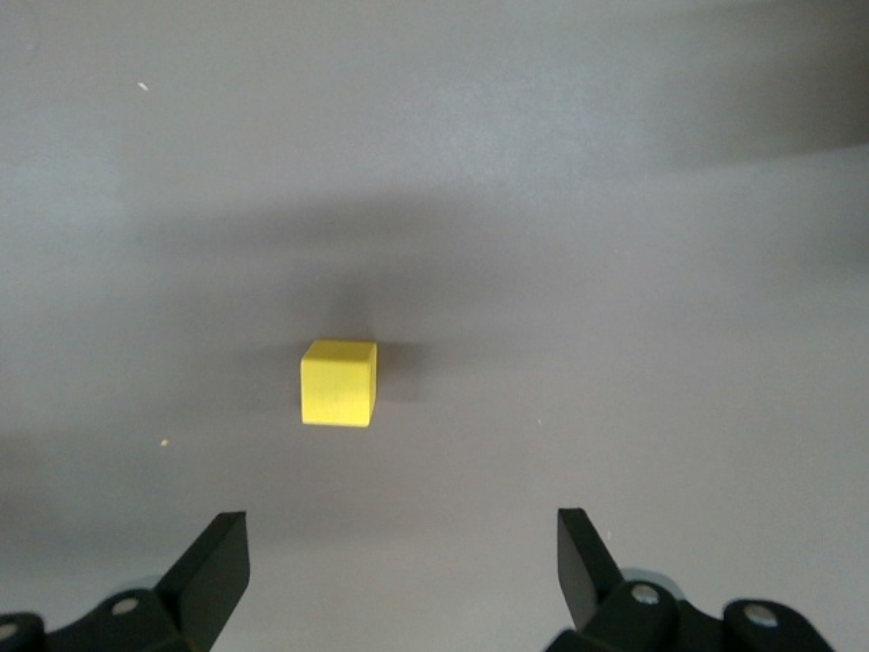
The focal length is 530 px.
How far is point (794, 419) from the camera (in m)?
0.430
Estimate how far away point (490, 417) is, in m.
0.432
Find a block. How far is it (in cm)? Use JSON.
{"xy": [337, 383], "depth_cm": 37.2}
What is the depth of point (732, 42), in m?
0.355
